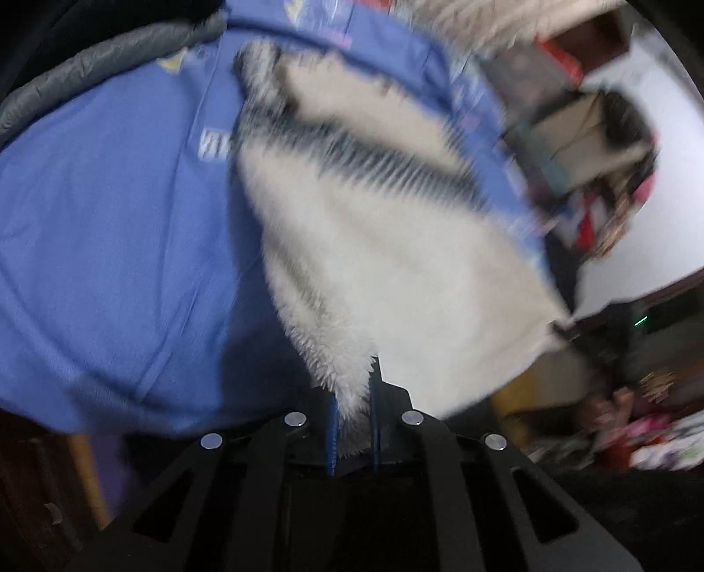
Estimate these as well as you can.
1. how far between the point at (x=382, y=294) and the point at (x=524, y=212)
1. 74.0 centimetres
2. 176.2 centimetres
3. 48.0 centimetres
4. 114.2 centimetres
1. 74.0 centimetres
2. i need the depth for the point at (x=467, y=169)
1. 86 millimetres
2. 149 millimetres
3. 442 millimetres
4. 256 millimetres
3. 442 millimetres
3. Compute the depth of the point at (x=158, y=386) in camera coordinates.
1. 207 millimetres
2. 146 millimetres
2. 146 millimetres
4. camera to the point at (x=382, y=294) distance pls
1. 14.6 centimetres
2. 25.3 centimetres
2. 25.3 centimetres
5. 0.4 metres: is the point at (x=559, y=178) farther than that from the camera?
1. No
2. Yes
2. Yes
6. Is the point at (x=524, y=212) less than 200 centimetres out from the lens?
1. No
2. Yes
2. Yes
